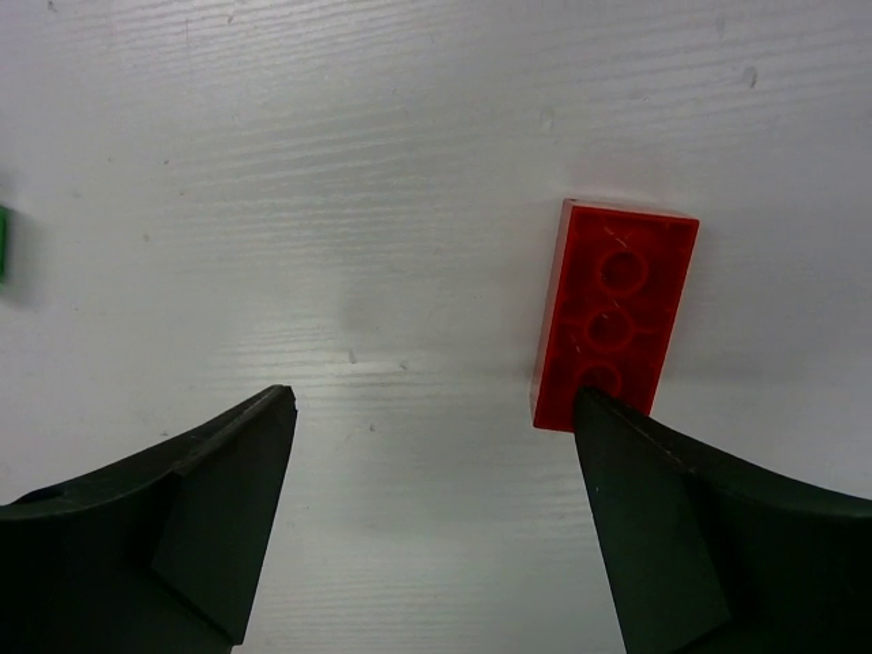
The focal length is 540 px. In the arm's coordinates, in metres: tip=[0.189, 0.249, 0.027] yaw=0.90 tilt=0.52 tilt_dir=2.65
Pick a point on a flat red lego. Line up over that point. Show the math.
Flat red lego: at (616, 318)
Where the gripper would land: (440, 365)
Gap right in the image ≈ 0.049 m
Gap up in the image ≈ 0.024 m
Image right, in the arm's axes = (cos(yaw), sin(yaw)) = (cos(0.90), sin(0.90)) = (0.622, 0.783)
Image up, in the arm's axes = (-sin(yaw), cos(yaw)) = (-0.783, 0.622)
Move = gap right × image right + gap up × image up = 0.049 × (0.622, 0.783) + 0.024 × (-0.783, 0.622) = (0.012, 0.053) m
Target = tip + move = (0.189, 0.249) + (0.012, 0.053) = (0.201, 0.302) m
Distance to move = √(0.012² + 0.053²) = 0.054 m
Already lined up (within 0.02 m)? 0.054 ≥ 0.02, so no
